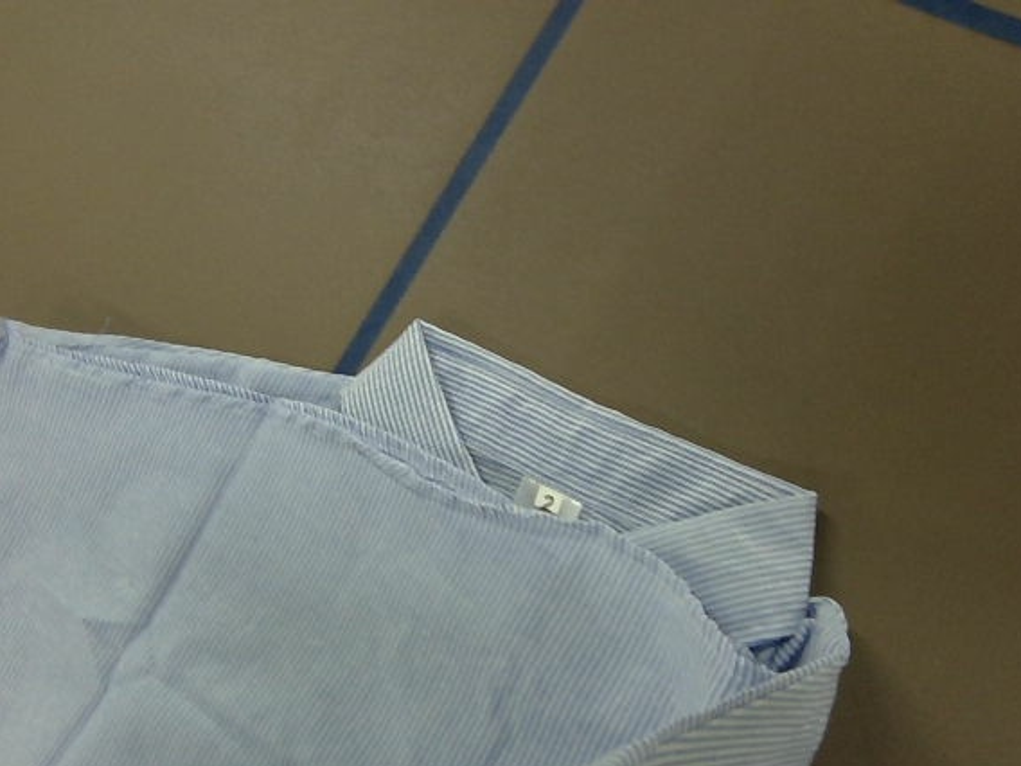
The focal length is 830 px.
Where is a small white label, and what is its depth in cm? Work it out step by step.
Position in the image: (540, 495)
Edges: (517, 488), (579, 510)
Size in pixels = sqrt((579 - 517)^2 + (510 - 488)^2) = 66 px
Real size: about 2.4 cm
Depth = focal length * real size / size in pixels = 830 * 2.4 / 66 = 30.2 cm
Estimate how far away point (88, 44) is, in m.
0.422
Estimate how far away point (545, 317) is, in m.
0.326
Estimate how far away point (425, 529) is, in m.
0.317
